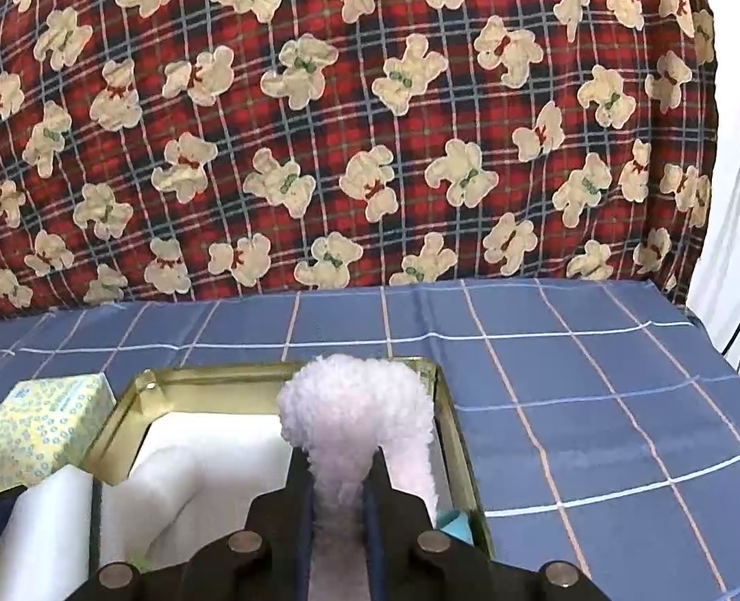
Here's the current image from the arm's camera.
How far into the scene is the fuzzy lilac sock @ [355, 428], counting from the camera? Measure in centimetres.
about 10 cm
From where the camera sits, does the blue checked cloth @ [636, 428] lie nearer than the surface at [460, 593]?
no
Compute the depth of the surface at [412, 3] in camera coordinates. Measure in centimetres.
about 33 cm
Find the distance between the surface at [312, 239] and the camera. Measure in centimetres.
about 44 cm
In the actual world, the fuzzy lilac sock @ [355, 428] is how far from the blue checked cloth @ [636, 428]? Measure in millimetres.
about 254 mm
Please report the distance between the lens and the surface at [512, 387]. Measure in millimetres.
about 303 mm
